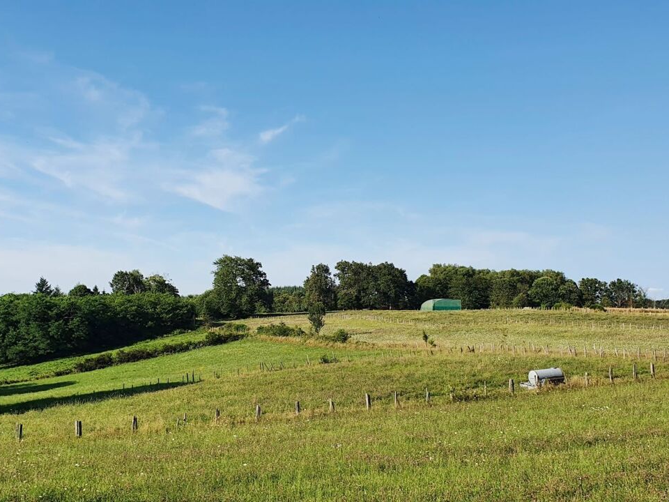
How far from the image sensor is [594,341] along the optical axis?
70.5m

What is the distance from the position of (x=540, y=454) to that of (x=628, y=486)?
364 cm

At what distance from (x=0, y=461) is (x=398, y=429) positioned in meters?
15.0

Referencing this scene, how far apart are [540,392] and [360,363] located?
2051 cm

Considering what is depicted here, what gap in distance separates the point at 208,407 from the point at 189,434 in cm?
1005

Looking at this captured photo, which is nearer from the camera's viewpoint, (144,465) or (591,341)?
(144,465)

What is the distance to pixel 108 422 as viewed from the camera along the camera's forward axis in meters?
30.0

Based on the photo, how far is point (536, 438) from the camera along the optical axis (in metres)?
19.0

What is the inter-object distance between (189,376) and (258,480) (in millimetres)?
47313

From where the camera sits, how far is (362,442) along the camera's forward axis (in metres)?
20.4

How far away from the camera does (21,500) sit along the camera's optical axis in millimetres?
13241

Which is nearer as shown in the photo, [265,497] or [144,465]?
[265,497]

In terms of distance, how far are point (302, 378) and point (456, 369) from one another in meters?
12.6

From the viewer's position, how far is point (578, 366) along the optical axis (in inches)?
1716

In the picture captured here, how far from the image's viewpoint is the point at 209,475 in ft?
52.8

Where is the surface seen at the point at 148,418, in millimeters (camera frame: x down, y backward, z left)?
(9613, -31324, 10647)

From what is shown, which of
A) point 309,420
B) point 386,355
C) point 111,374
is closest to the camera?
point 309,420

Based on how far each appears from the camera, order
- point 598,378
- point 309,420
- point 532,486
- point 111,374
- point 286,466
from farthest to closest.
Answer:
point 111,374
point 598,378
point 309,420
point 286,466
point 532,486

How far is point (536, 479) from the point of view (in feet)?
45.2

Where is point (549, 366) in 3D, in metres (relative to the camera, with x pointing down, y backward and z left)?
(9.36, -43.98, -17.36)

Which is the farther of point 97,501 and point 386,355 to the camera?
point 386,355

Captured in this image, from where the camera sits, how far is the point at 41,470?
17316 mm

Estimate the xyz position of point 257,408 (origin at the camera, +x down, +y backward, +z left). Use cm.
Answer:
(836, -2887, 406)
